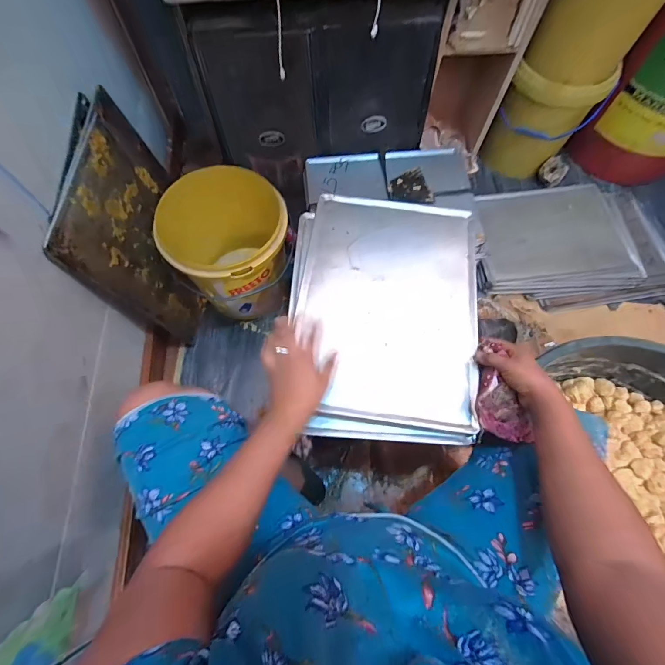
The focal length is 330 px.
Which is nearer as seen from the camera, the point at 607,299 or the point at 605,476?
the point at 605,476

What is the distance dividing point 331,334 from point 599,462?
41.4cm

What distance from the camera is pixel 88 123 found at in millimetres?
627

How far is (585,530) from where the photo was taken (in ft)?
1.204

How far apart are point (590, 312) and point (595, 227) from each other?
0.280 meters

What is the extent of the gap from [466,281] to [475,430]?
276 mm

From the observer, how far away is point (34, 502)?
496 mm

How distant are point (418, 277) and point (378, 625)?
526mm

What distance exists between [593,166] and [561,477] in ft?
3.957

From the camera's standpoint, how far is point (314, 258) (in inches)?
25.36

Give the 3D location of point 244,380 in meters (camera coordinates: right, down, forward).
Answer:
(-0.237, 0.130, 0.901)

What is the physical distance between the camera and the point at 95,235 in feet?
2.012

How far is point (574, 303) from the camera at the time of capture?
999 mm

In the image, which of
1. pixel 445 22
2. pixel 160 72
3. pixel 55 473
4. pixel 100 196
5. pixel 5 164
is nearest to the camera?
pixel 5 164

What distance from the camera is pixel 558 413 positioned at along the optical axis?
0.452 meters

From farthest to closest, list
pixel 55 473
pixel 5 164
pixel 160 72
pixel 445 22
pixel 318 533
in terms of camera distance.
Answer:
pixel 160 72
pixel 445 22
pixel 55 473
pixel 5 164
pixel 318 533

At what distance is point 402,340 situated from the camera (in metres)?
0.618

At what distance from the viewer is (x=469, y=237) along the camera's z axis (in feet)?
2.218

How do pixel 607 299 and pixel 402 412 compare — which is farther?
pixel 607 299

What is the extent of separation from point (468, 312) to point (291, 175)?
71.2cm

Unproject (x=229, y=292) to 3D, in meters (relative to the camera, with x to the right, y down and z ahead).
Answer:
(-0.244, -0.095, 0.795)

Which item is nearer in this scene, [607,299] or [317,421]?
[317,421]

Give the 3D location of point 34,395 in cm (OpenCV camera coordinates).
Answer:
(-45.4, 9.7, 50.9)
